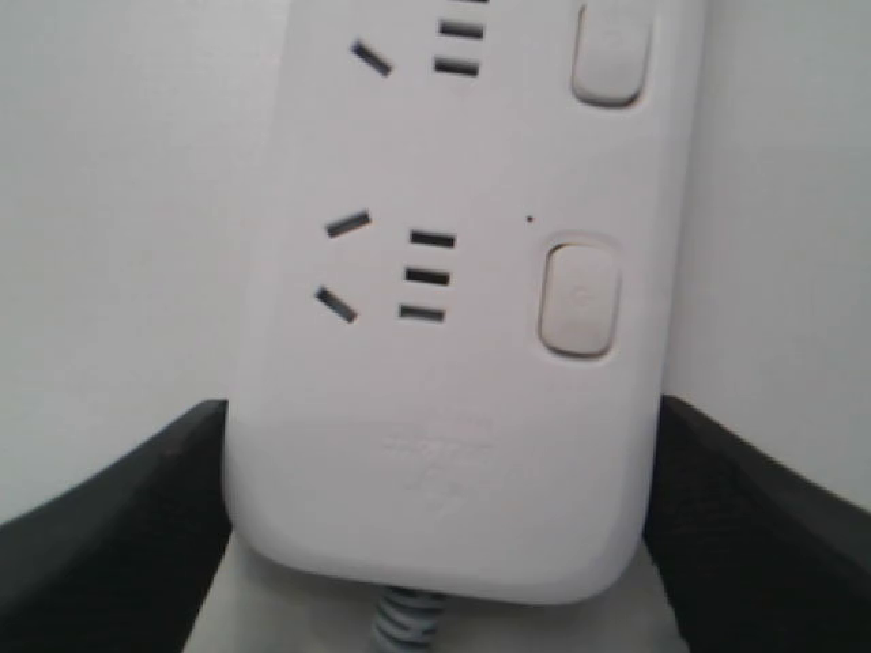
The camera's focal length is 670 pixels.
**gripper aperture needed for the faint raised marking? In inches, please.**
0.6 inches.

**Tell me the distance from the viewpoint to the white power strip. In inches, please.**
4.5 inches.

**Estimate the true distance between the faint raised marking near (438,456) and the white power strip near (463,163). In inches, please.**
1.9 inches.

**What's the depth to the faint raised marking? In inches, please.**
4.3 inches.

